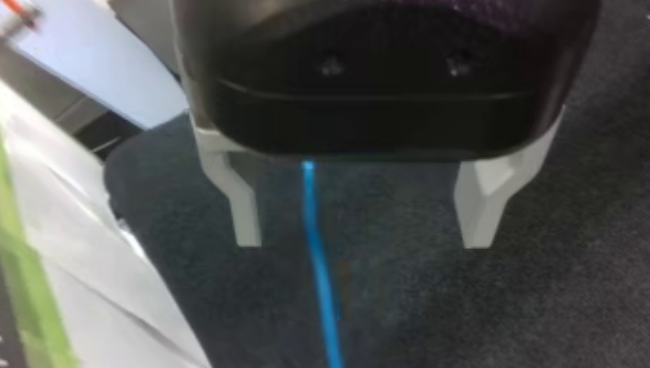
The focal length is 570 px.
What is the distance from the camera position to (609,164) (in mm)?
654

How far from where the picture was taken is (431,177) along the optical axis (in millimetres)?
774

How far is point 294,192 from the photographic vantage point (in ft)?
2.790

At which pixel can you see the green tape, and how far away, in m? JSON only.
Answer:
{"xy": [8, 241], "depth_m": 0.455}

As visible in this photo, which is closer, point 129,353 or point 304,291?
point 129,353

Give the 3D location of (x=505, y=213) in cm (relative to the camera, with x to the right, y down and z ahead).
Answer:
(21.1, 3.5, 67.6)

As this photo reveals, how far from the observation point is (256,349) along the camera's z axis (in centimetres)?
71.5

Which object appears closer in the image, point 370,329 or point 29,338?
point 29,338

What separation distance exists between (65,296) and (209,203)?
0.411 m

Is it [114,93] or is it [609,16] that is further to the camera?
[114,93]

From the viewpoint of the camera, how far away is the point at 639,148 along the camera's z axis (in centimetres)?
65.0

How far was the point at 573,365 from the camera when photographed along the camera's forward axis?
0.570 m

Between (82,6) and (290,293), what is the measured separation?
0.802 metres

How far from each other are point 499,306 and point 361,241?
0.688 feet

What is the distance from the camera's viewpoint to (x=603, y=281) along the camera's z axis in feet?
1.955

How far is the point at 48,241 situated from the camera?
53.2cm

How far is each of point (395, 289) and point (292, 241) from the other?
176 mm

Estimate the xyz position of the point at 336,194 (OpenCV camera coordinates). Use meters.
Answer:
(0.016, 0.015, 0.828)
